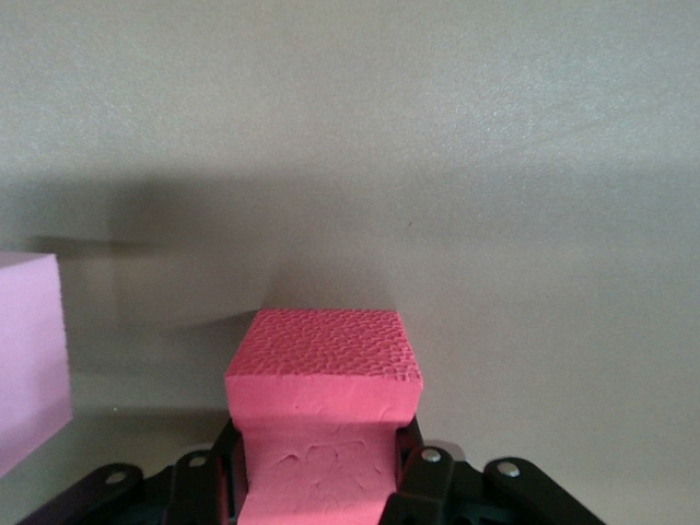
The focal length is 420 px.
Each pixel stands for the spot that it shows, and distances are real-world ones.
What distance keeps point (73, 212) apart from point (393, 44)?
143 millimetres

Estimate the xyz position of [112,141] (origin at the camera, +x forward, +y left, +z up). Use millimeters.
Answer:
(164, 94, 48)

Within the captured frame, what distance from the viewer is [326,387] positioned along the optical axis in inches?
4.81

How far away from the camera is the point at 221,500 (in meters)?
0.094

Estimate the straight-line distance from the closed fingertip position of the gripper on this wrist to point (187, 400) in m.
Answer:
0.069

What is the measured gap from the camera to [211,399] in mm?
190

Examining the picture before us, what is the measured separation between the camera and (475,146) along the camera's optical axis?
169 millimetres

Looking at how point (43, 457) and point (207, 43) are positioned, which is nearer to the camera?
point (207, 43)

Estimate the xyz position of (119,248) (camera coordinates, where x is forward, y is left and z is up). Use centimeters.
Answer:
(17.3, 9.6, 0.6)

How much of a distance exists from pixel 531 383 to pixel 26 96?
0.240 m

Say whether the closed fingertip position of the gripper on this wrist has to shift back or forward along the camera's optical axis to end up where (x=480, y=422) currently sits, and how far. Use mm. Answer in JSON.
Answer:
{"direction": "forward", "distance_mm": 35}

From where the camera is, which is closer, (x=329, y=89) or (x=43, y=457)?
(x=329, y=89)

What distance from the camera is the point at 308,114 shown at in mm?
164

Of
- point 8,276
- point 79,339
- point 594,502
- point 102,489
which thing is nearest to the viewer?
point 102,489

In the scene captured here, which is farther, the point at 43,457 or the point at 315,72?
the point at 43,457

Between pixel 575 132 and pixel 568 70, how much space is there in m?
0.024

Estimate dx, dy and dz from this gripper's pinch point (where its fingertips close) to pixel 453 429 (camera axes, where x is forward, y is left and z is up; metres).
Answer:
(0.035, -0.058, -0.018)

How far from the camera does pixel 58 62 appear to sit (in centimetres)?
15.7

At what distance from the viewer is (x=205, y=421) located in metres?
0.193

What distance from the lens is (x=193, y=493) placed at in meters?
0.096

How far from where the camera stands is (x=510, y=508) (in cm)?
9.7

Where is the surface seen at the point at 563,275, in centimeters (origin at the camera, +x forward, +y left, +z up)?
(18.3, -9.2, -0.5)

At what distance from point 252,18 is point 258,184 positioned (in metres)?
0.061

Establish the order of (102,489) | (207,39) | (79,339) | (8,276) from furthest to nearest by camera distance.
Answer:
(79,339)
(207,39)
(8,276)
(102,489)

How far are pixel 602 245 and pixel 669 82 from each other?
0.068m

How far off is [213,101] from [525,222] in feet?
0.441

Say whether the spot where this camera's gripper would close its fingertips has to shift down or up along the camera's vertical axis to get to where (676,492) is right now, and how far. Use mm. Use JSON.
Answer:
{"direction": "down", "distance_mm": 55}
